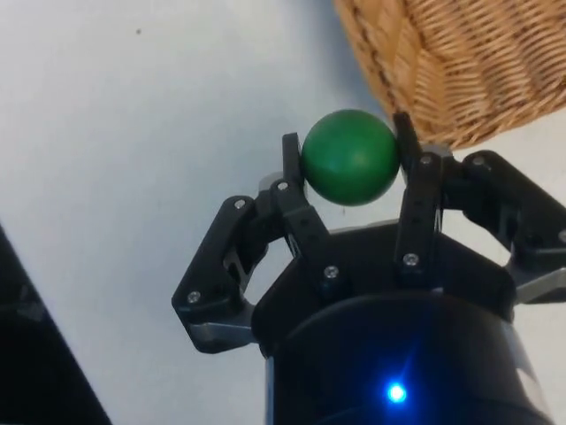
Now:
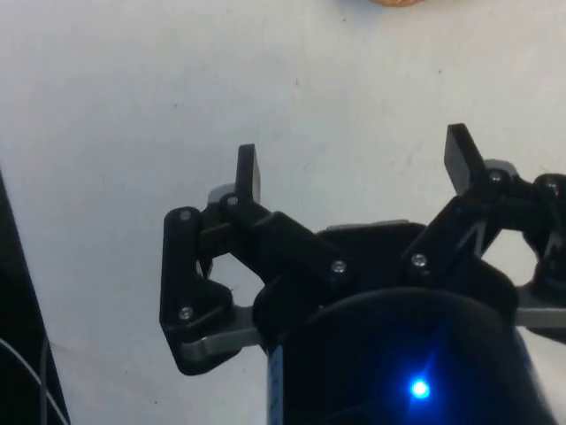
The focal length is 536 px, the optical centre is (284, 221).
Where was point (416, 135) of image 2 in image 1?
[494, 245]
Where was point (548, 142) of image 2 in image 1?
out of view
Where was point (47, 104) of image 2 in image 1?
[87, 261]
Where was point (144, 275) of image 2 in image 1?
[214, 397]
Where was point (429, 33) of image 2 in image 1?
[496, 143]
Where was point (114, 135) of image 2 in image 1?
[159, 280]
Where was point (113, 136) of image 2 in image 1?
[159, 281]
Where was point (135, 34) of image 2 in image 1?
[163, 188]
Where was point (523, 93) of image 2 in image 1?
out of view
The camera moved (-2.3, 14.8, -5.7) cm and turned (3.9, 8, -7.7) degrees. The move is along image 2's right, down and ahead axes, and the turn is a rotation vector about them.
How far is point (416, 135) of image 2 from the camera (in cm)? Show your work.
In image 1: (494, 245)
Lens distortion: small
Without the rotation = (494, 245) rotated by (-3.9, -8, 7.7) degrees = (406, 302)
Parallax in y = 302 - 135 = 167 px
Pixels from centre = 302 - 221 = 81 px
Depth = (focal length * move down - pixels from centre * move ahead) / parallax = (536 * 14.8 - 81 * (-5.7)) / 167 = (7932.8 - (-461.7)) / 167 = 8394.5 / 167 = 50.3 cm
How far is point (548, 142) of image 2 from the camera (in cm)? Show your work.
In image 1: out of view, so can't triangulate
Estimated depth ≈ 50.5 cm
